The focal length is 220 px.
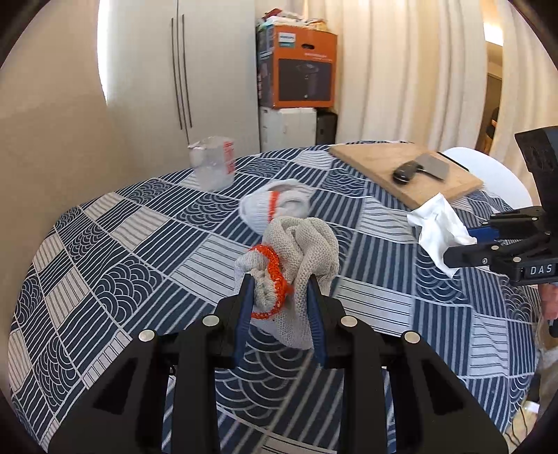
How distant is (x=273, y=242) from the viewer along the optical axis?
13.2 centimetres

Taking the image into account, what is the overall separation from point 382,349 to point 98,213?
0.429m

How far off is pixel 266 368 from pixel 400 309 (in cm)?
12.5

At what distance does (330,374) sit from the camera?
12.4 centimetres

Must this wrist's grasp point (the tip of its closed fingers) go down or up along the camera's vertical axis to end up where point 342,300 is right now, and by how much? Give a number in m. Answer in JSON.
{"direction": "down", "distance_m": 0.029}

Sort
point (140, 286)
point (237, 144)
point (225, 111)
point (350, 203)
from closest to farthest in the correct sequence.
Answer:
point (140, 286), point (350, 203), point (225, 111), point (237, 144)

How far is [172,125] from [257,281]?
4.576 ft

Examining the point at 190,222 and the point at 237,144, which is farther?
the point at 237,144

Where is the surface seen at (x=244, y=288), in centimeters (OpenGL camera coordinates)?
(-1.7, -3.2, -10.8)

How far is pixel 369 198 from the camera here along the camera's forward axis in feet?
0.979

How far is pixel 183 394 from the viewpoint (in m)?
0.044

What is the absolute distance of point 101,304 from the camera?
0.515 feet

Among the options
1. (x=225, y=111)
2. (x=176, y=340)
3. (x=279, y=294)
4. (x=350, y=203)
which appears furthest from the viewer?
(x=225, y=111)

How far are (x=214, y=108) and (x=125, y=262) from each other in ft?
4.274

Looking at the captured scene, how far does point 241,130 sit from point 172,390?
150.3cm

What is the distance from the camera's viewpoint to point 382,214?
0.872 feet

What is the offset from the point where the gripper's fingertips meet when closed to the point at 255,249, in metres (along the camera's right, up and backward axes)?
(-0.014, 0.021, -0.004)

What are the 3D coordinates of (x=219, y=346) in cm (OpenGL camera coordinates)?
(-2.2, -4.4, -6.9)

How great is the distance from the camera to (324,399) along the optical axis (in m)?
0.109

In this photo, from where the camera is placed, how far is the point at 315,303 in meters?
0.095

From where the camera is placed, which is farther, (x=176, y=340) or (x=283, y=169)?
(x=283, y=169)

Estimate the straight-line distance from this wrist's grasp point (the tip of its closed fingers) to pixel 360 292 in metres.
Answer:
0.093

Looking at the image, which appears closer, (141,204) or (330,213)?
(330,213)

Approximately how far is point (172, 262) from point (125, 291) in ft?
0.209

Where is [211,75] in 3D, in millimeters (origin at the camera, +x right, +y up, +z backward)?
(-416, 947, -1049)

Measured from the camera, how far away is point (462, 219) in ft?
0.859

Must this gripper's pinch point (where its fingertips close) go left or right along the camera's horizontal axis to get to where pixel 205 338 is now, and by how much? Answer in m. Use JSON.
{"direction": "left", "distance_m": 0.027}
